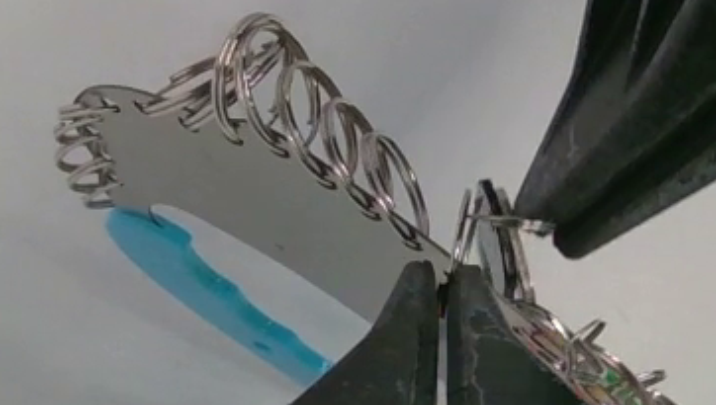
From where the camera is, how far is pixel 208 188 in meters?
0.173

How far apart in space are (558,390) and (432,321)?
2.9 cm

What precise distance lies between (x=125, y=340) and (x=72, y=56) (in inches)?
5.04

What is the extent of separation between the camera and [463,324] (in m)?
0.112

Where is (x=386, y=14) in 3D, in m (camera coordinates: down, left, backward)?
(-0.077, -0.012, -0.350)

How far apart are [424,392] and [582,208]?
0.061 metres

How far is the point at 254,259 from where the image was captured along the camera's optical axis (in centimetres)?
30.3

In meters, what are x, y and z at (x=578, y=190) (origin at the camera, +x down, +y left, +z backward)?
(-0.002, -0.036, -0.136)

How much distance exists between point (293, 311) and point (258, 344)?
0.018 m

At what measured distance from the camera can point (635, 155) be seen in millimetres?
126

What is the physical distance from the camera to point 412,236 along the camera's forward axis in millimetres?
154

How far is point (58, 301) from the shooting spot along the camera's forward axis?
0.314m

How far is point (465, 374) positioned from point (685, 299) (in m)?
0.211

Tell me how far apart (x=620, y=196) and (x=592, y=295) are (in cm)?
15.9

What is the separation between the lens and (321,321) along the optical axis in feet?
0.958

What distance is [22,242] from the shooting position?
0.327 meters

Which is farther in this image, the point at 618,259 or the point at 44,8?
the point at 44,8

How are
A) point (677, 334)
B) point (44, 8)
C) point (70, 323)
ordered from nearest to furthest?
point (677, 334)
point (70, 323)
point (44, 8)

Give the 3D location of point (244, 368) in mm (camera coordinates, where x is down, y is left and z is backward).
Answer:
(55, 37, -292)

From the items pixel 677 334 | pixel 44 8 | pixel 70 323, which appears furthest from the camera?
pixel 44 8

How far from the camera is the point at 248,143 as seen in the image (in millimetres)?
155
